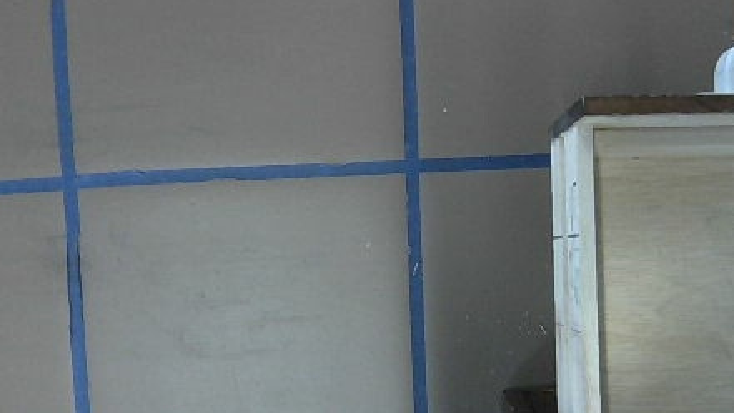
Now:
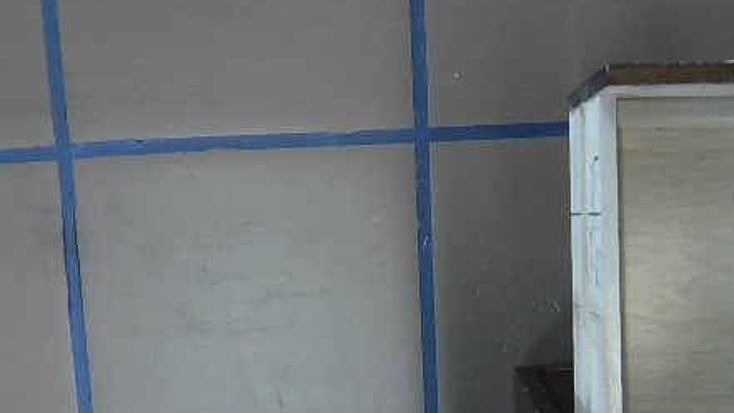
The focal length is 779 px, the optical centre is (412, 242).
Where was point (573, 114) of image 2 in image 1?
[554, 144]
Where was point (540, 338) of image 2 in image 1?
[526, 362]
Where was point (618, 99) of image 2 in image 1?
[594, 128]
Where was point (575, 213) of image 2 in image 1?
[556, 237]
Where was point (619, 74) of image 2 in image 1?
[594, 105]
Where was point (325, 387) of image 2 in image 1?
[318, 409]
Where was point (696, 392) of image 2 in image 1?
[674, 408]
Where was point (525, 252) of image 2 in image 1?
[511, 278]
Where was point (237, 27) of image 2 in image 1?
[237, 64]
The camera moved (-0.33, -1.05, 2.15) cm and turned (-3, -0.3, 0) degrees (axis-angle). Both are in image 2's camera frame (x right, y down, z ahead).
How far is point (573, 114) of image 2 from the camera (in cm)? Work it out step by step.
In image 1: (554, 144)
Lens distortion: small
Corrected for the turn = (554, 144) rotated by (3, 0.3, 0) degrees = (559, 102)
Shift in x = 559 - 573 = -14 px
Pixels from centre = 559 - 412 = 147 px
Depth = (focal length * move right - pixels from centre * move ahead) / shift = (779 * (-0.33) - 147 * 2.15) / (-14) = (-257.07 - 316.05) / (-14) = -573.12 / (-14) = 40.9 cm
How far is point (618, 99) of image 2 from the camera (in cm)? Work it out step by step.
In image 1: (594, 128)
Lens distortion: small
Corrected for the turn = (594, 128) rotated by (3, 0.3, 0) degrees = (600, 86)
Shift in x = 600 - 618 = -18 px
Pixels from centre = 600 - 412 = 188 px
Depth = (focal length * move right - pixels from centre * move ahead) / shift = (779 * (-0.33) - 188 * 2.15) / (-18) = (-257.07 - 404.2) / (-18) = -661.27 / (-18) = 36.7 cm
